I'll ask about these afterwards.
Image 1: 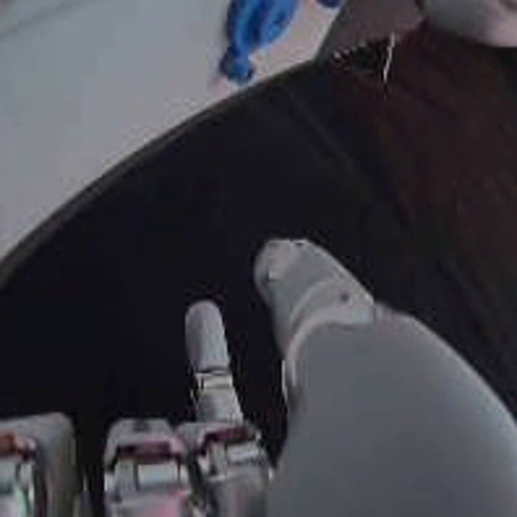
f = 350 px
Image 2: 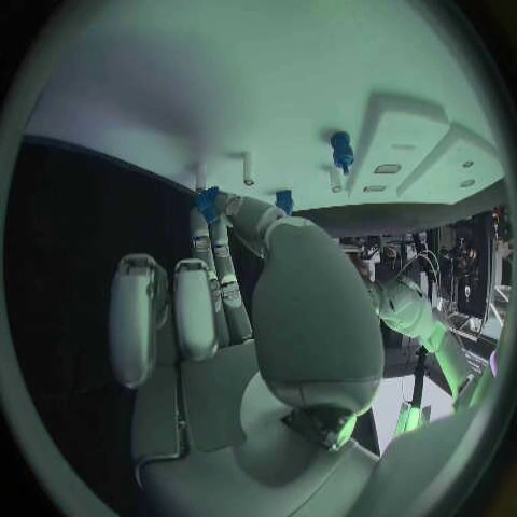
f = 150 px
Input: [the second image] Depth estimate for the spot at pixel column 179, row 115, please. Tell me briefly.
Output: Roughly 60 millimeters from the viewpoint.
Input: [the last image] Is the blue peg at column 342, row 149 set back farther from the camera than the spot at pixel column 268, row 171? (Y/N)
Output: N
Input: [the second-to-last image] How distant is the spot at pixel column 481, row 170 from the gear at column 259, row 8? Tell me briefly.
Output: About 1368 millimeters, straight-line.
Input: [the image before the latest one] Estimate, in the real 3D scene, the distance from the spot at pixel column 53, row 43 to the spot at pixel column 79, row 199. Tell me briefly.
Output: That's roughly 106 millimeters.
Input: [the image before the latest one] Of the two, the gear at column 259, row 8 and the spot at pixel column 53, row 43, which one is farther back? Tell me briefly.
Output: The gear at column 259, row 8 is farther.
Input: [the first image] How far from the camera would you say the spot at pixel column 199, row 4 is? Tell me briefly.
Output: That's 201 millimeters.
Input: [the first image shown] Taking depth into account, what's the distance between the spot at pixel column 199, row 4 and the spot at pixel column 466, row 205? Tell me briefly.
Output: Roughly 1160 millimeters in a straight line.
